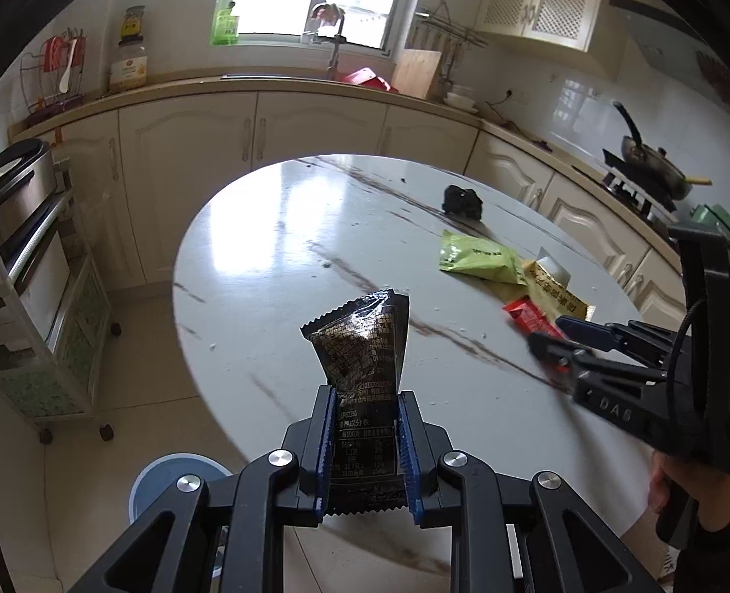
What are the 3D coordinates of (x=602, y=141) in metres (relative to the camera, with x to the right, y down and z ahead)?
(1.177, -0.810, 1.121)

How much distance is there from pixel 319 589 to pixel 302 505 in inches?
31.64

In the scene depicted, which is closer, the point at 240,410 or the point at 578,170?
the point at 240,410

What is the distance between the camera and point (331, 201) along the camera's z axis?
13.69 inches

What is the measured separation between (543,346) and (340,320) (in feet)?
0.575

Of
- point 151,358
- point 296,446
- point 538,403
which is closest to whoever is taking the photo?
point 296,446

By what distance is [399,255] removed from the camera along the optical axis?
0.289m

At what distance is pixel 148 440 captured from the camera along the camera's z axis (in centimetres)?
70.2

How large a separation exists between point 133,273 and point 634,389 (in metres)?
1.324

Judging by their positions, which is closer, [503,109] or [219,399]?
[219,399]

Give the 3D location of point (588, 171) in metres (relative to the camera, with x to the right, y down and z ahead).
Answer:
(1.085, -0.640, 1.187)

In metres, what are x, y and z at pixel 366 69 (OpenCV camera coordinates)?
(0.004, -0.988, 1.119)

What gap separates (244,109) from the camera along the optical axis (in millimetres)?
791

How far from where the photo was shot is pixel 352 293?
234mm

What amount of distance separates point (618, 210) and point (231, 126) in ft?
3.907

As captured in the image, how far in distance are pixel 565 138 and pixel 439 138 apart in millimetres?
853

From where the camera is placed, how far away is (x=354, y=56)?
3.981 ft

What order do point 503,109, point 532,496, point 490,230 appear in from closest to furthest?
point 532,496 → point 490,230 → point 503,109

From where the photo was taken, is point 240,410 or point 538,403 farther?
point 538,403

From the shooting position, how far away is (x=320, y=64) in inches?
47.49

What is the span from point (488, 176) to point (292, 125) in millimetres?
793

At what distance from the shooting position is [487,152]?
1161mm

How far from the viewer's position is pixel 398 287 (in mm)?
252
